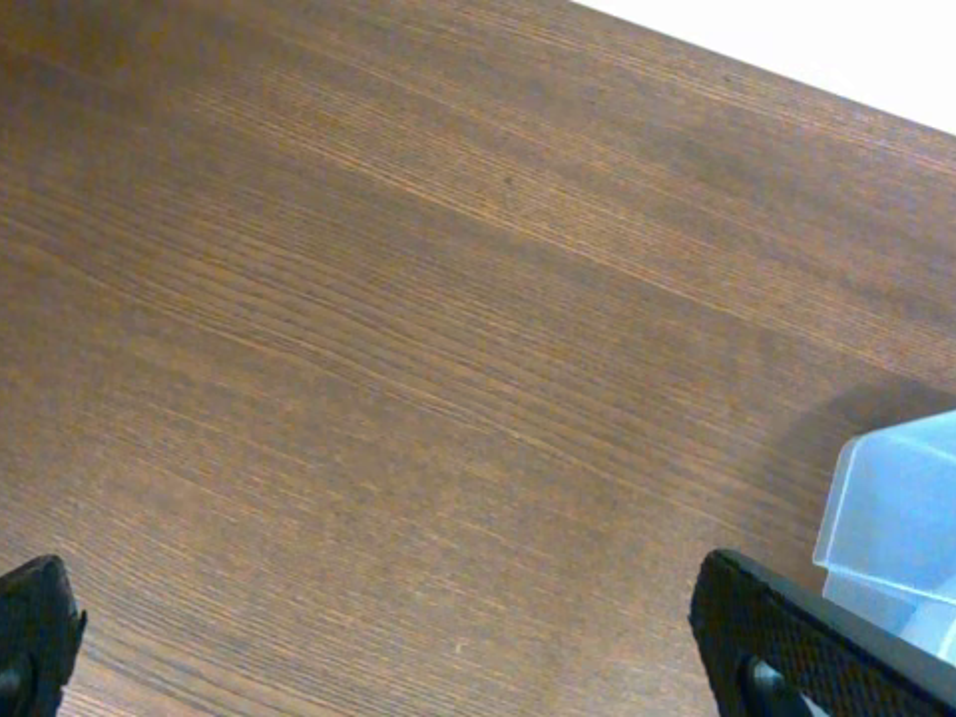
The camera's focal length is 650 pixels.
<question>Lateral shift needed to align the end effector with the container at 923,530?
Options: right by 25.3 centimetres | left by 25.3 centimetres</question>
<answer>right by 25.3 centimetres</answer>
<question>How far ahead, along the approach direction, is the container at 923,530 from the gripper fingers?
Options: 8.4 centimetres | 16.9 centimetres | 4.2 centimetres</question>
<answer>16.9 centimetres</answer>
